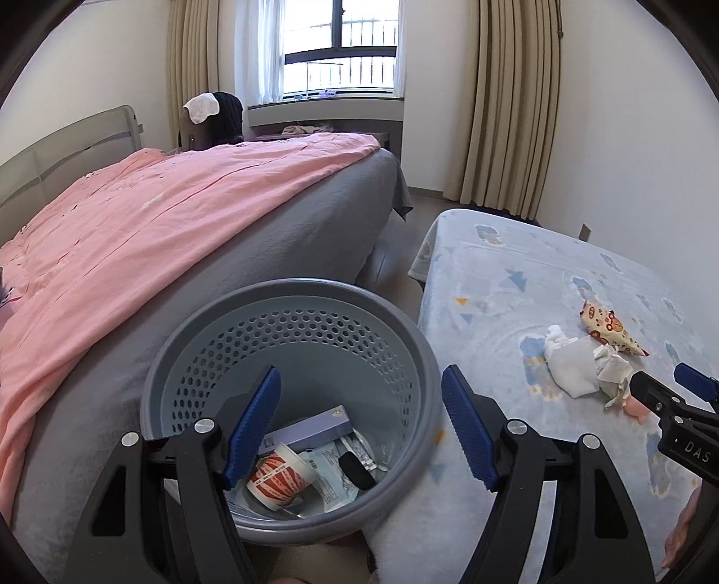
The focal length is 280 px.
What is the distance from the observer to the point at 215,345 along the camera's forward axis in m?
0.285

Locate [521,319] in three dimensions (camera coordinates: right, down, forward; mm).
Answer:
(191, 15, 291)

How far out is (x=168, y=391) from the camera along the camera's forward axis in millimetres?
208

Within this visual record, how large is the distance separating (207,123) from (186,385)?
187.2 centimetres

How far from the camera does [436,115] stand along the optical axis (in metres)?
1.531

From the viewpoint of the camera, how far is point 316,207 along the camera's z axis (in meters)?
0.515

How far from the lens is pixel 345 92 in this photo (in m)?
2.021

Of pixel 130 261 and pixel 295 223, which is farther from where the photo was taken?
pixel 295 223

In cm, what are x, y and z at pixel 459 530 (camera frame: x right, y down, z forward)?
(6.6, 14.9, 13.0)

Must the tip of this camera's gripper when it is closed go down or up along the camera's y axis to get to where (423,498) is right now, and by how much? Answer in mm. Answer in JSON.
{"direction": "down", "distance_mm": 95}

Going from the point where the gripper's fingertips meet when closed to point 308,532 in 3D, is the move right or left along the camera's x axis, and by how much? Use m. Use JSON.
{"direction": "left", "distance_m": 0.030}

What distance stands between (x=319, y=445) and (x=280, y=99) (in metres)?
2.981

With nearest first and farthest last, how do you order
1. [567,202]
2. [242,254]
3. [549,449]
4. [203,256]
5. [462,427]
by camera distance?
[549,449] < [462,427] < [203,256] < [242,254] < [567,202]

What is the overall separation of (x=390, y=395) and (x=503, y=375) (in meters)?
0.131

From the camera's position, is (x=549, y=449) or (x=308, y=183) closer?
(x=549, y=449)

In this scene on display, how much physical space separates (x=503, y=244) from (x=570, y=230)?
120.9 cm

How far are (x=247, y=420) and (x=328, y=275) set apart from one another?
49.3 cm

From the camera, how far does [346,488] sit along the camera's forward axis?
32.8 centimetres

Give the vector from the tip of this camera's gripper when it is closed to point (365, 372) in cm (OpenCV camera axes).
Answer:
(0.6, 4.6, 20.7)

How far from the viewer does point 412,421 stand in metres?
0.203

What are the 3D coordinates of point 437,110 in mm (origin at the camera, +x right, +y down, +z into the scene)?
(530, -1356, 1504)

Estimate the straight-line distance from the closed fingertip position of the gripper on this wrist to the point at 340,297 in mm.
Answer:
179

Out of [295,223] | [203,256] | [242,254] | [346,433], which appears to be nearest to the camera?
[203,256]

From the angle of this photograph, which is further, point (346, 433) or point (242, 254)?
point (346, 433)

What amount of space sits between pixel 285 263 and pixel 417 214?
1.462m

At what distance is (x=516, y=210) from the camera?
1.658m

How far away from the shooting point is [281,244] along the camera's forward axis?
0.410 metres
